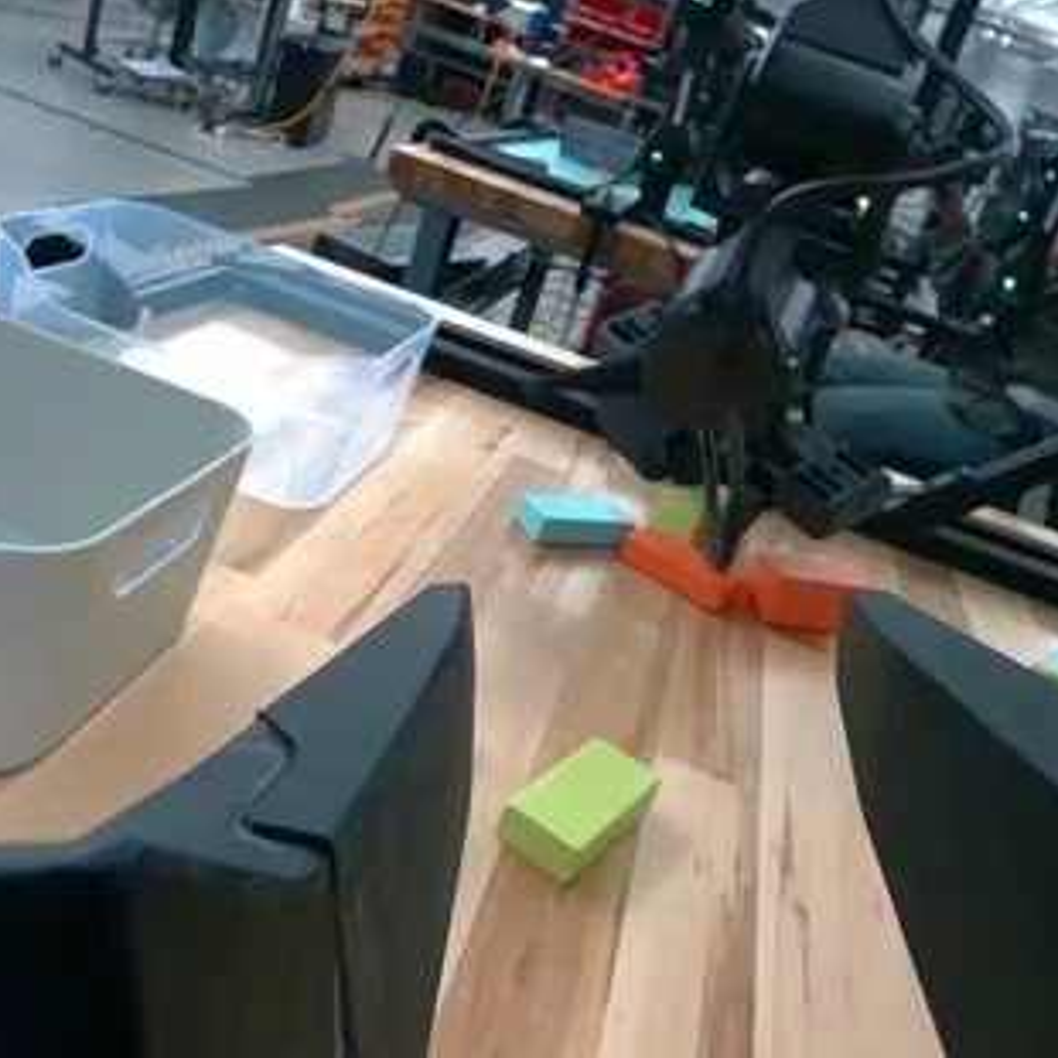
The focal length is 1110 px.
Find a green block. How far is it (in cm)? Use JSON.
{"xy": [585, 800], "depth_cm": 36.0}
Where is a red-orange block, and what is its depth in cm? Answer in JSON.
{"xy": [660, 558], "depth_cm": 57.7}
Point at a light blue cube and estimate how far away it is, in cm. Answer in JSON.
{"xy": [561, 517], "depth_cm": 57.2}
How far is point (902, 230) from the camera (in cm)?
48.9
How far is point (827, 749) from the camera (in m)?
0.469
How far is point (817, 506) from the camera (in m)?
0.531
